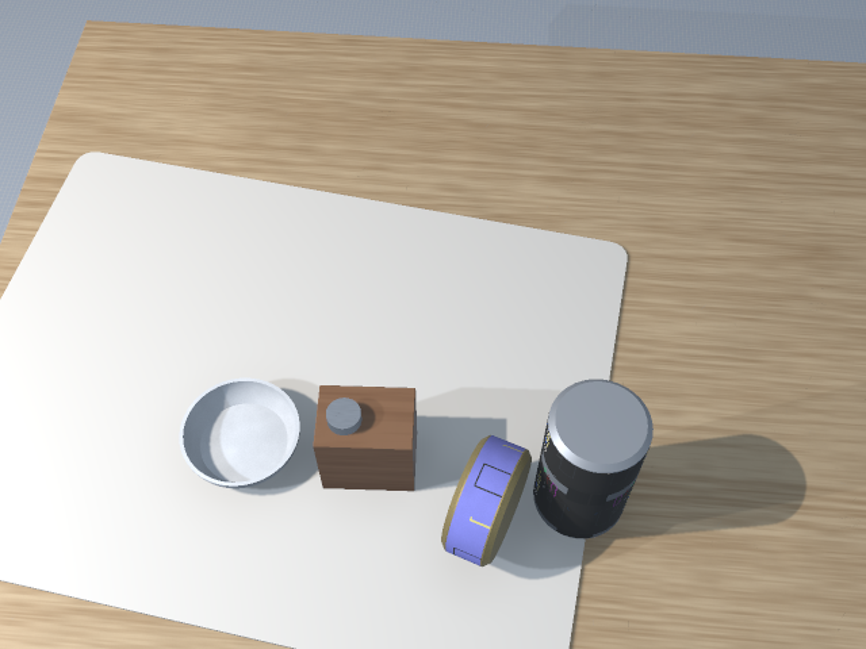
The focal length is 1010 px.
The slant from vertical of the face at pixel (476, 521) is 48°.
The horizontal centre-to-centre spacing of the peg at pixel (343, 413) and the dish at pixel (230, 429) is 83 mm.
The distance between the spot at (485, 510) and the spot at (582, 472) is 69 mm.
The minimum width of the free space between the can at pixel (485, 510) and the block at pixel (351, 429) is 39 mm.
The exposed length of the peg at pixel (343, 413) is 10 mm.
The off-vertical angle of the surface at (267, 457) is 90°.
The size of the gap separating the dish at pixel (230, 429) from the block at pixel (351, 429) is 18 mm.
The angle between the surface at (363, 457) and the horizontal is 90°.
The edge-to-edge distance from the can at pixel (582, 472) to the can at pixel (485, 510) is 5 mm.
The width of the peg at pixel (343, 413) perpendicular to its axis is 24 mm.
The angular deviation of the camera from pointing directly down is 32°.
